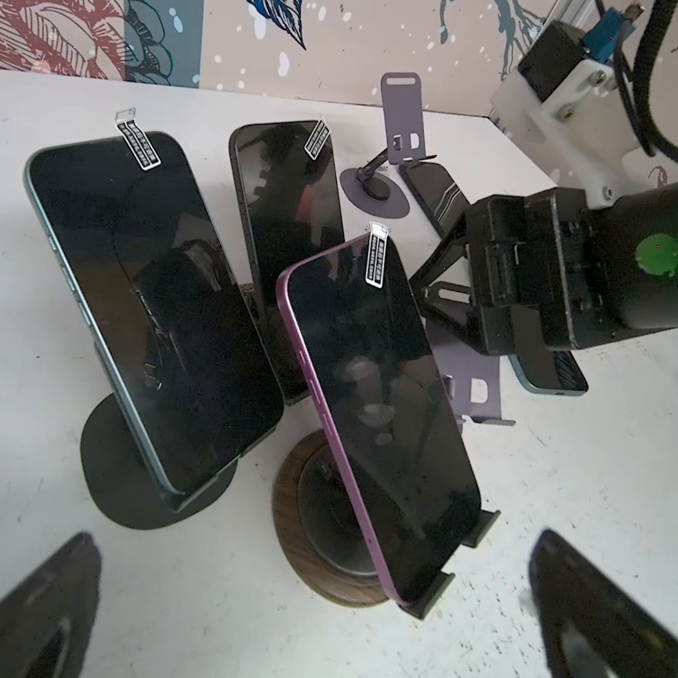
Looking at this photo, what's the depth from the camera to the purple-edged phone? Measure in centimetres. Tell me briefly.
Looks like 19.2 centimetres.
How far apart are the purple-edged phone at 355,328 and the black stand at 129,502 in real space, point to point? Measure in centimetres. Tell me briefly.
Estimated: 14.8 centimetres.
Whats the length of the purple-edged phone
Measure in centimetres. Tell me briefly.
About 14.5 centimetres, I think.
